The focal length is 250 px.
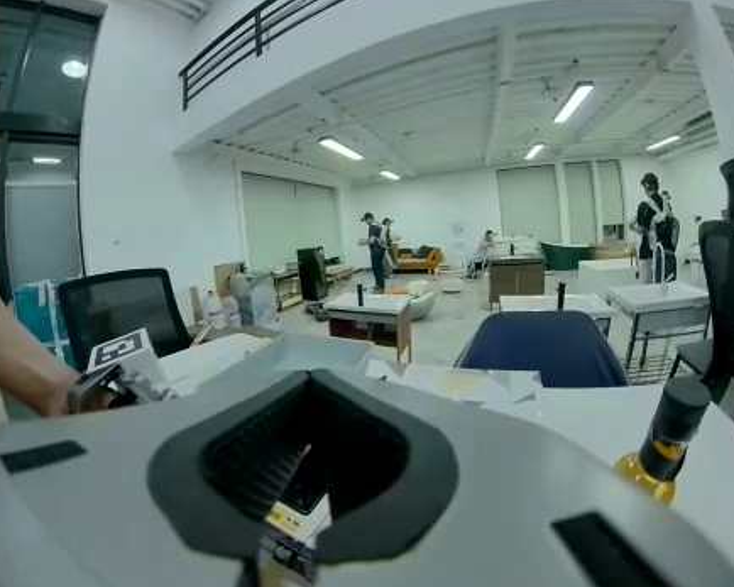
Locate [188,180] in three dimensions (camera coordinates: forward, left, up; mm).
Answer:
(2727, 2419, 1517)

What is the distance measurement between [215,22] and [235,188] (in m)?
2.58

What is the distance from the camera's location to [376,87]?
2.25m

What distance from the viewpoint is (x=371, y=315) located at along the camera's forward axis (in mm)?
1934

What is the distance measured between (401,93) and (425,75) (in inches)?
16.59

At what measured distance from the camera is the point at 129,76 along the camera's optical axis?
1.58 metres

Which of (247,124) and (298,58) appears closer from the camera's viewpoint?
(298,58)

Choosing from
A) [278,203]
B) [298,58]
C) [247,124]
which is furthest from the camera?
[278,203]

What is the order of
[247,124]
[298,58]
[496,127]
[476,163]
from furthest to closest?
[476,163], [496,127], [247,124], [298,58]

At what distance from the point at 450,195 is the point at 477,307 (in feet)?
9.36

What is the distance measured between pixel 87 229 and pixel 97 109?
4.818 ft

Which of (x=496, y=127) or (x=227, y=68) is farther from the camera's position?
(x=496, y=127)

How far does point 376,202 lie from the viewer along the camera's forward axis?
19.911 feet

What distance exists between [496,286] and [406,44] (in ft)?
10.81

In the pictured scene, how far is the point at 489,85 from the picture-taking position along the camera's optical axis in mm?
2297

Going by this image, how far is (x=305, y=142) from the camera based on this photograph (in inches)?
143.59

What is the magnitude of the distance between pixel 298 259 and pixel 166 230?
8.502ft

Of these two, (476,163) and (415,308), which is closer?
(415,308)

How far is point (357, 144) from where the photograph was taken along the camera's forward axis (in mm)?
3848

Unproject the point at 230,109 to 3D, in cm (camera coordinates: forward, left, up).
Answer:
(191.4, 131.9, 185.1)

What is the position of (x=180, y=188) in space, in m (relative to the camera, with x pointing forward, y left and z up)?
(2.637, 2.470, 1.356)

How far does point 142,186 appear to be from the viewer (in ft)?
7.14

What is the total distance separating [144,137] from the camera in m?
2.03
